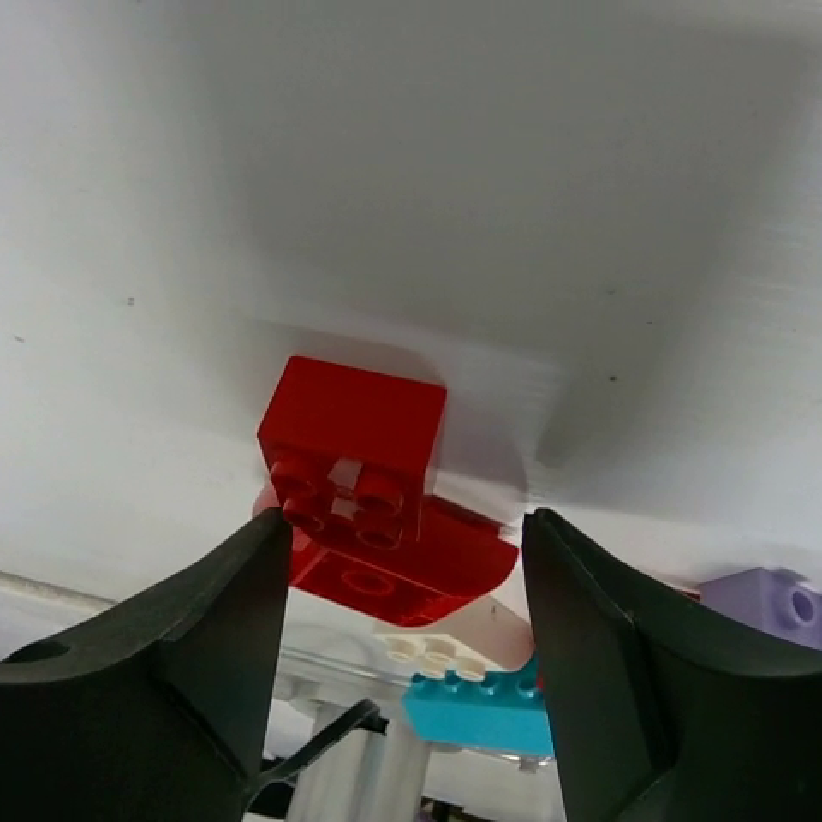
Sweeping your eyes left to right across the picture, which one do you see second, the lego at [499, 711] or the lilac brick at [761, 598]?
The lilac brick.
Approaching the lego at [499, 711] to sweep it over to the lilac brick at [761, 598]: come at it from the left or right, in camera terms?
Left.
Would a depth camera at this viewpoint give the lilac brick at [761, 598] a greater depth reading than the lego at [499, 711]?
No.
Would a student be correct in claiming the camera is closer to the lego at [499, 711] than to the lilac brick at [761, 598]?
No.
